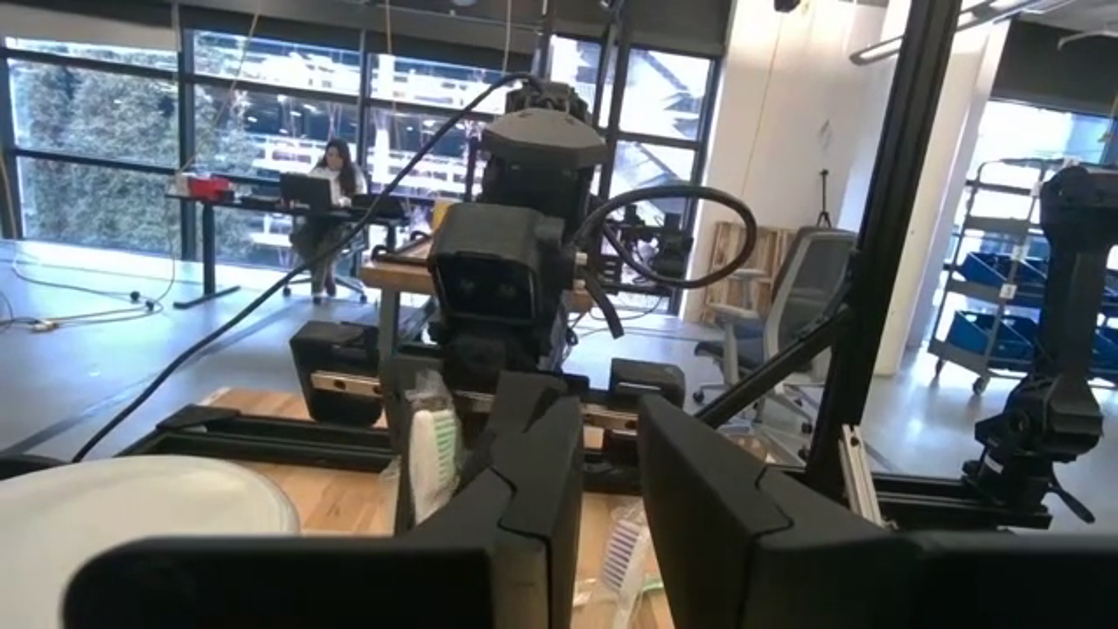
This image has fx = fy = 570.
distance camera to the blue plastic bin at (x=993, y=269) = 3577 millimetres.
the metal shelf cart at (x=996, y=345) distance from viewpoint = 3511 millimetres.
